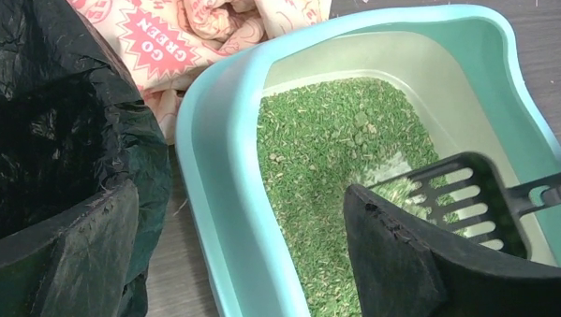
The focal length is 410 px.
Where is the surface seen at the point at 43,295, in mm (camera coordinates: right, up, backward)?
(-47, -27, -77)

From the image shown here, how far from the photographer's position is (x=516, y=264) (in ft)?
0.26

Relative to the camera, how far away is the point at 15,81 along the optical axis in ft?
0.52

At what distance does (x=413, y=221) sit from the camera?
0.350 feet

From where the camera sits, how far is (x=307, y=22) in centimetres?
40.9

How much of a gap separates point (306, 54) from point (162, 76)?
152 millimetres

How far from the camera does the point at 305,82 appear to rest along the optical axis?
0.46 m

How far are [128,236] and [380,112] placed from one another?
1.313ft

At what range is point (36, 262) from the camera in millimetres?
74

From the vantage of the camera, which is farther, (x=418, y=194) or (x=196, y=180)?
(x=418, y=194)

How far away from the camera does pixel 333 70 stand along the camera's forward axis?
1.547 feet

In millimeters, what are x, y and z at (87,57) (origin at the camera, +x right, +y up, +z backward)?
(-74, 39, -147)

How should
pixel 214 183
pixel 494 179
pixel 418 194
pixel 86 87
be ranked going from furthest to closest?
1. pixel 418 194
2. pixel 494 179
3. pixel 214 183
4. pixel 86 87

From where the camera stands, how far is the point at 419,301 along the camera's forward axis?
0.288 ft

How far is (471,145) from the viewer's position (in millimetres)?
466

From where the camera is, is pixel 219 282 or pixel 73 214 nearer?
pixel 73 214

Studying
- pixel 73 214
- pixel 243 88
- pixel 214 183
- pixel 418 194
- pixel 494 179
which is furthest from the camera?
pixel 418 194

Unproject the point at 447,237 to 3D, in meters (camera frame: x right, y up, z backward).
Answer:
(0.038, -0.018, -0.096)

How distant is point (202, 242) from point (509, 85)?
303 millimetres

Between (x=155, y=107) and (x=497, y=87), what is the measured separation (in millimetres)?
316

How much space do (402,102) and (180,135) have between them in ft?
0.96

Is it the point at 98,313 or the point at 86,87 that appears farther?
the point at 86,87

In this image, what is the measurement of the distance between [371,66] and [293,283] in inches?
12.16
